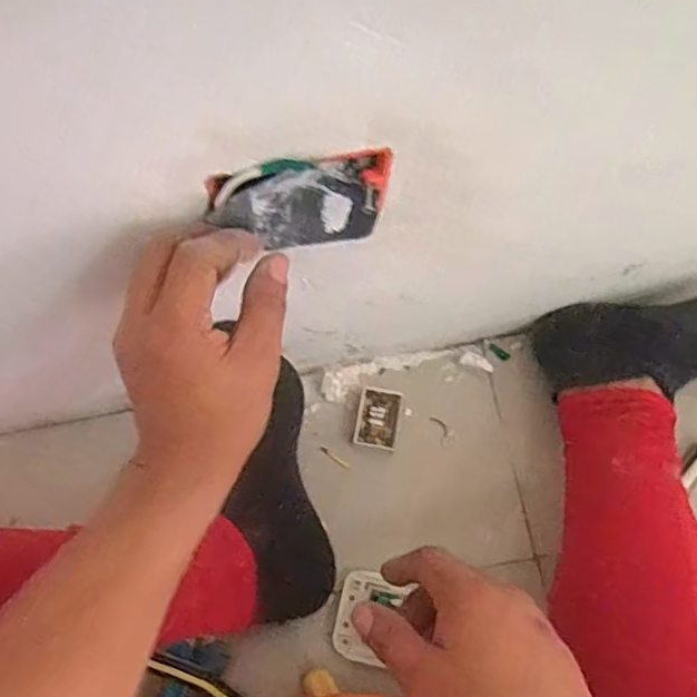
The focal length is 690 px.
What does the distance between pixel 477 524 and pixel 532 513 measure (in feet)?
0.161

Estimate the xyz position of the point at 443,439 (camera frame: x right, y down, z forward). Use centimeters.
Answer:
(8.6, 8.2, 62.0)

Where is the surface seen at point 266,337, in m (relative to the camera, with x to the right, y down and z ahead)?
(-0.043, -0.006, 0.365)

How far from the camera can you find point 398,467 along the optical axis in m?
0.611

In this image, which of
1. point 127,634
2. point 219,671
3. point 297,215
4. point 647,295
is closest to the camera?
point 127,634

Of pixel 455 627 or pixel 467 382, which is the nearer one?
pixel 455 627

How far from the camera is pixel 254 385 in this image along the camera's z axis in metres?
0.356

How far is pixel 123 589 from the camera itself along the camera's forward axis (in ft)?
1.087

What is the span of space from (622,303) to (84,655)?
509mm

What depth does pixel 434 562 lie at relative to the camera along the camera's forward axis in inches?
15.37

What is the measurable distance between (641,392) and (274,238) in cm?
32.1

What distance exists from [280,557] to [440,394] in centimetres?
20.7

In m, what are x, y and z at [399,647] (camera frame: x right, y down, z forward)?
(0.027, 0.158, 0.363)

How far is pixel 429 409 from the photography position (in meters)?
0.630

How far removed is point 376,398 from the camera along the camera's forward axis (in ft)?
2.012

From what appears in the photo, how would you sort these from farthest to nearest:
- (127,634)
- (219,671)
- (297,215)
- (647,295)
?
(647,295)
(219,671)
(297,215)
(127,634)

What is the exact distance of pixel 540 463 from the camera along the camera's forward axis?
0.612m

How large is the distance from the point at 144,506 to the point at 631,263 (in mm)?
437

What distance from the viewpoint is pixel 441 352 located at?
25.65 inches

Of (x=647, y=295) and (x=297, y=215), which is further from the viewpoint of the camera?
(x=647, y=295)

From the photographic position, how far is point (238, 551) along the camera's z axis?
473 millimetres

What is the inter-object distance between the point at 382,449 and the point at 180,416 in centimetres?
29.1

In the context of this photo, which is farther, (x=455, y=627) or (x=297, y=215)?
(x=297, y=215)
